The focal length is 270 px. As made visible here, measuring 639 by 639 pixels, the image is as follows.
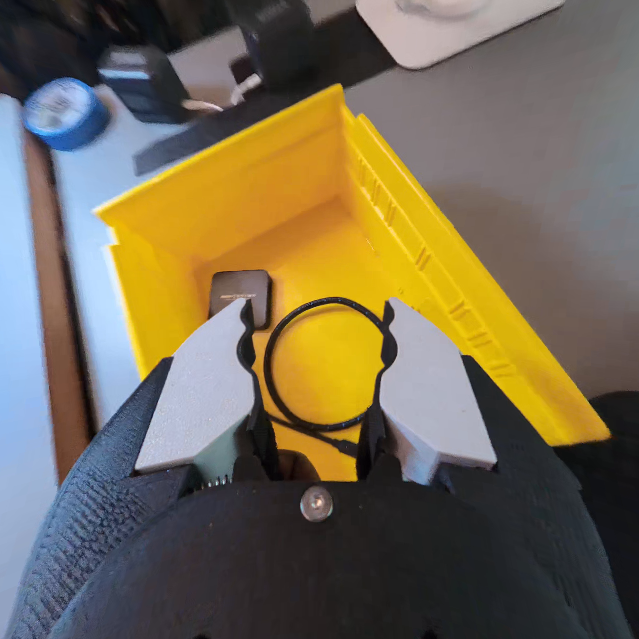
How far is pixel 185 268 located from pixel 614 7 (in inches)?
22.98

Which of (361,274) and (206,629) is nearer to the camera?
(206,629)

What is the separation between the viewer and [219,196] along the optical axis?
0.778 ft

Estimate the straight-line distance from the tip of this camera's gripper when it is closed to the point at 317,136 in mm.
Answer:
170

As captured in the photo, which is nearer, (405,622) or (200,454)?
(405,622)

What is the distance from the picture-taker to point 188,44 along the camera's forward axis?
1.443 metres

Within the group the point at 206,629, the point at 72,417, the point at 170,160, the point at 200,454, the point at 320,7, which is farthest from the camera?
the point at 320,7

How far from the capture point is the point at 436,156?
29.8 centimetres

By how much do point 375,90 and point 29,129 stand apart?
452mm

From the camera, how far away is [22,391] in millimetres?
247

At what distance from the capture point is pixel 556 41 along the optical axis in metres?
0.316

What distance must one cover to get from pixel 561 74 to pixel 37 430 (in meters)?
0.646

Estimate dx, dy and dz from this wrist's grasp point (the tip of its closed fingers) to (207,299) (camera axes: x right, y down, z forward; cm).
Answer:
(-11.9, -1.2, 14.2)

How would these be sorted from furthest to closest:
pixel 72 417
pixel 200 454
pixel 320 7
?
1. pixel 320 7
2. pixel 72 417
3. pixel 200 454

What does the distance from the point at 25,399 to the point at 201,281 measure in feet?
0.613

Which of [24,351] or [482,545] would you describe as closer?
[482,545]

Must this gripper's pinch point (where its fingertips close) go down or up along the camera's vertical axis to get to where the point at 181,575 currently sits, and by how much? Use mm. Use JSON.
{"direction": "down", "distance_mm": 49}

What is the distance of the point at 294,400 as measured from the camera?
249 millimetres

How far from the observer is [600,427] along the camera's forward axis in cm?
13.2

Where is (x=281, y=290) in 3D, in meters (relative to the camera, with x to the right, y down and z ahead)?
(-0.039, -0.031, 0.278)

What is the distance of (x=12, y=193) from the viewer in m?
0.313

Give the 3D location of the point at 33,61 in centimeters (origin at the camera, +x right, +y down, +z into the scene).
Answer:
(-155.7, -140.4, 146.1)

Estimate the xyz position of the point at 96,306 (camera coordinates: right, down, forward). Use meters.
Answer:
(-0.250, -0.014, 0.301)

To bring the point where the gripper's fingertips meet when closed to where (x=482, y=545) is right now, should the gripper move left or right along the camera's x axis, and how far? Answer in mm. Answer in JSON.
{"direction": "right", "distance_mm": 27}

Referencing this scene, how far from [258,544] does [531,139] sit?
41.1cm

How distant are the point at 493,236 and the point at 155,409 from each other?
0.312m

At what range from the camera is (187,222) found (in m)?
0.244
